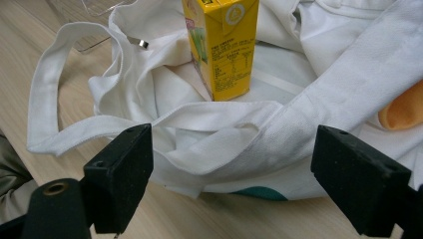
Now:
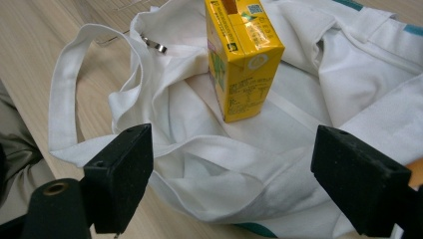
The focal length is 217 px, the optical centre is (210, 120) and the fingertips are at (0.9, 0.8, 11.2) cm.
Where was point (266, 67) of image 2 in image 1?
[245, 23]
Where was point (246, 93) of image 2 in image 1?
[230, 59]
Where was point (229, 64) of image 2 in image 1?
[206, 17]
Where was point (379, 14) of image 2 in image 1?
out of view
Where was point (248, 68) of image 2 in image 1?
[227, 23]
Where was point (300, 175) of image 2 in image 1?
[298, 114]
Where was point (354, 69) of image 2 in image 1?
[335, 29]
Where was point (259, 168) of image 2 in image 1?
[253, 115]
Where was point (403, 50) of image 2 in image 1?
[377, 3]
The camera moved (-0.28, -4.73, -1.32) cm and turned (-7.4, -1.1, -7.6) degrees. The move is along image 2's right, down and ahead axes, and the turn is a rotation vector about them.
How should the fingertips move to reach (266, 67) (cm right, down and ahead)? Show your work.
In image 1: (245, 23)
Lens distortion: small
Without the rotation = (245, 23) rotated by (7.4, 1.1, 7.6) degrees = (267, -7)
Parallax in y = -7 - 67 = -74 px
Pixels from centre = -7 - 120 = -127 px
Depth = (focal length · move down - pixels from centre · move ahead) / parallax = (217 · (-4.73) - (-127) · (-1.32)) / (-74) = (-1026.41 - 167.64) / (-74) = -1194.05 / (-74) = 16.1 cm
Right of the camera = (x - centre x) · depth / focal length = (266 - 210) · 16.1 / 217 = 4.2 cm
Down from the camera = (y - centre y) · depth / focal length = (67 - 120) · 16.1 / 217 = -3.9 cm
From the fingertips = (right, down, depth) - fingertips = (4.2, -3.9, 16.1) - (0.9, 0.8, 11.2) = (3.3, -4.7, 4.9) cm
Would closing now pinch that exact spot? no
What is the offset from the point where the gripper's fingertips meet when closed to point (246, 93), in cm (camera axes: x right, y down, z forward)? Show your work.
In image 1: (230, 59)
Lens distortion: small
Without the rotation = (230, 59) rotated by (7.4, 1.1, 7.6) degrees = (245, 31)
Parallax in y = 31 - 93 = -62 px
Pixels from centre = 31 - 120 = -89 px
Depth = (focal length · move down - pixels from centre · move ahead) / parallax = (217 · (-4.73) - (-89) · (-1.32)) / (-62) = (-1026.41 - 117.48) / (-62) = -1143.89 / (-62) = 18.4 cm
Right of the camera = (x - centre x) · depth / focal length = (246 - 210) · 18.4 / 217 = 3.1 cm
Down from the camera = (y - centre y) · depth / focal length = (93 - 120) · 18.4 / 217 = -2.3 cm
From the fingertips = (right, down, depth) - fingertips = (3.1, -2.3, 18.4) - (0.9, 0.8, 11.2) = (2.2, -3.1, 7.2) cm
Would closing now pinch that exact spot? no
